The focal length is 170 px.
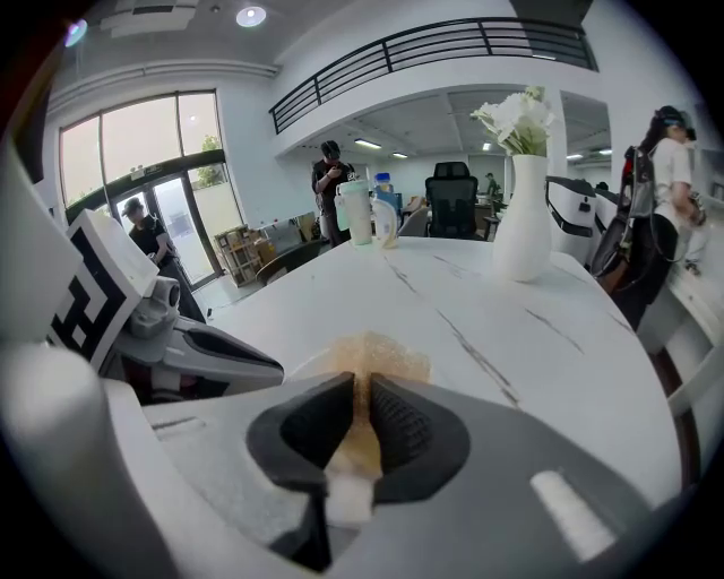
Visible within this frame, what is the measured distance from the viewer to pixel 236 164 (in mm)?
2676

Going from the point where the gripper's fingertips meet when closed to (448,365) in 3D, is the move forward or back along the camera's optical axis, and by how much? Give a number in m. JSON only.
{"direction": "forward", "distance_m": 0.040}

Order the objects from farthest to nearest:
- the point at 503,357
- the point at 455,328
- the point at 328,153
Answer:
the point at 328,153, the point at 455,328, the point at 503,357

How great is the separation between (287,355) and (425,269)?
0.912 ft

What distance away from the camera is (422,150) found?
450.4 cm

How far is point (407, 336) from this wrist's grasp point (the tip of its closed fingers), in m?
0.100

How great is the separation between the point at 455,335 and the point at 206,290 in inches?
159.62

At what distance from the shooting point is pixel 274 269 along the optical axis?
3.261 ft

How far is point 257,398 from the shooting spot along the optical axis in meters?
0.061

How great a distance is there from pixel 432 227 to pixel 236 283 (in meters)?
2.981

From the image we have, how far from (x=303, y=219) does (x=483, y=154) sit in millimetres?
5822

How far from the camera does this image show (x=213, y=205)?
8.996 feet

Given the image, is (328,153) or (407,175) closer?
(328,153)

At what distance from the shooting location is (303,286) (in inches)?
13.42

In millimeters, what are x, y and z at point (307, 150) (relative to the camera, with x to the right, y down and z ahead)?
(-1511, -3725, 3735)

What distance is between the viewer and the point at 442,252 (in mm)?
384

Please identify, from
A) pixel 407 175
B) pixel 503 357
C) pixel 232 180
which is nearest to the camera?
pixel 503 357

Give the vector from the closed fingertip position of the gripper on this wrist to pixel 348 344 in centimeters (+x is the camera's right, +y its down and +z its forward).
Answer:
(-0.4, -1.0, 2.2)

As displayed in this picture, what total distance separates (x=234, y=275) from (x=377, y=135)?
4534mm

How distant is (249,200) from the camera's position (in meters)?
3.113

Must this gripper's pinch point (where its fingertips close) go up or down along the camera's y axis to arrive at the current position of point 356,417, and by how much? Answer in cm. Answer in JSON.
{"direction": "down", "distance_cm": 3.6}

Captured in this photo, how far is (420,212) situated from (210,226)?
4.174 m

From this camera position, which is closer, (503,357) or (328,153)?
(503,357)

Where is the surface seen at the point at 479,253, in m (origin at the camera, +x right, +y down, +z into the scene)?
(0.273, -0.083, 0.353)

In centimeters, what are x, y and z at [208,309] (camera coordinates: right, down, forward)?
(-225.3, 29.7, 197.6)

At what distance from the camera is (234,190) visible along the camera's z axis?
293.0cm

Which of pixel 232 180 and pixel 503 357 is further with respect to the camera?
pixel 232 180
